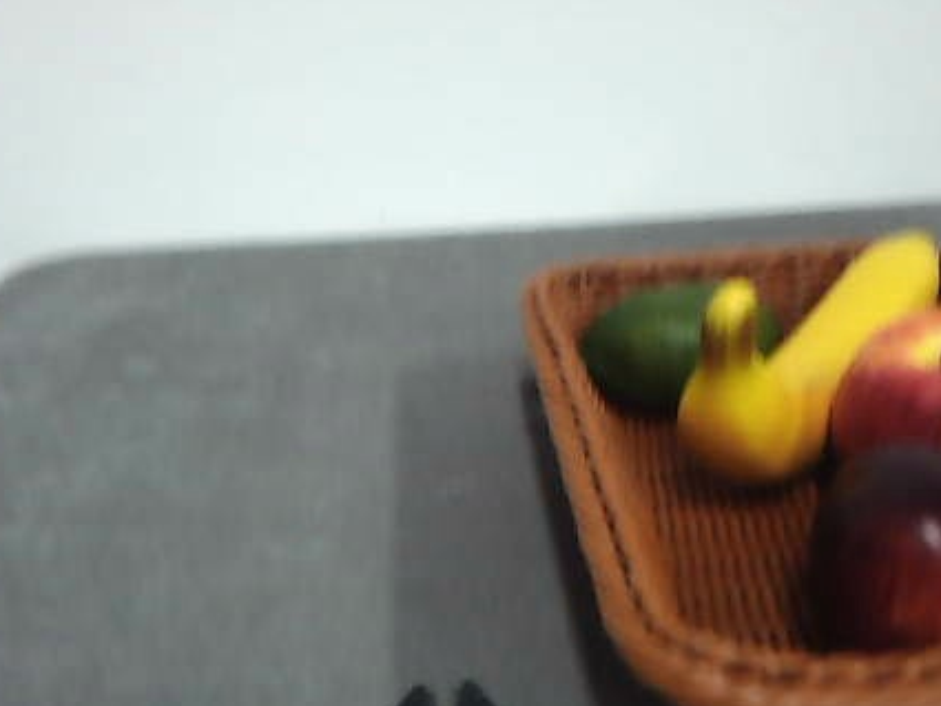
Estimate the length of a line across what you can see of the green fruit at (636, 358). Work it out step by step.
Physical size ≈ 5.1 cm
Endpoints: (623, 403), (657, 286)
Apparent size = √((657 - 623)² + (403 - 286)²) = 122 px
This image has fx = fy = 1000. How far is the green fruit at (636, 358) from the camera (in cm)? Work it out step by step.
Depth = focal length · physical size / apparent size = 1000 · 5.1 / 122 = 41.8 cm
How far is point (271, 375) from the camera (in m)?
0.519
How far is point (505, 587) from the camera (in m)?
0.352
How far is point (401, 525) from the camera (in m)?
0.390
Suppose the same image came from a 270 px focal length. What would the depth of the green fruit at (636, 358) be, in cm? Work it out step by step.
Depth = focal length · physical size / apparent size = 270 · 5.1 / 122 = 11.3 cm
